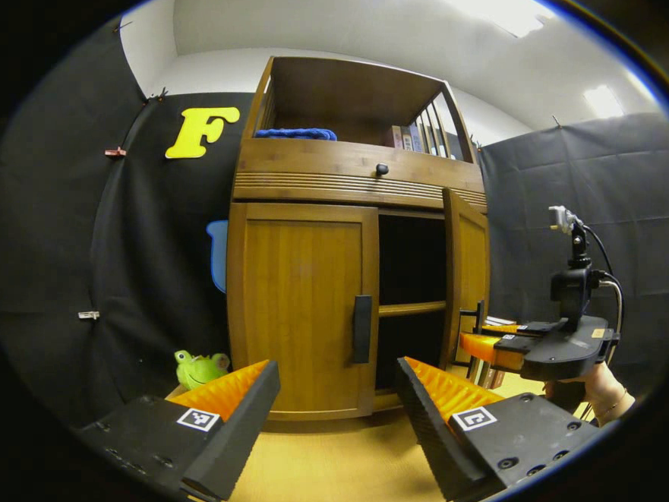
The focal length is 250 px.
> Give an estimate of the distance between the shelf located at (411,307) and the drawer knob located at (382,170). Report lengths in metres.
0.33 metres
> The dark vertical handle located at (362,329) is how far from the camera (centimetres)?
41 centimetres
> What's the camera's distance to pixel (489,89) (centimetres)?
155 centimetres
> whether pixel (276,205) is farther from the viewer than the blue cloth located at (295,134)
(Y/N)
N
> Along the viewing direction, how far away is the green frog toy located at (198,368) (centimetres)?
45 centimetres
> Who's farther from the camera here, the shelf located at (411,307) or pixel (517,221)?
pixel (517,221)
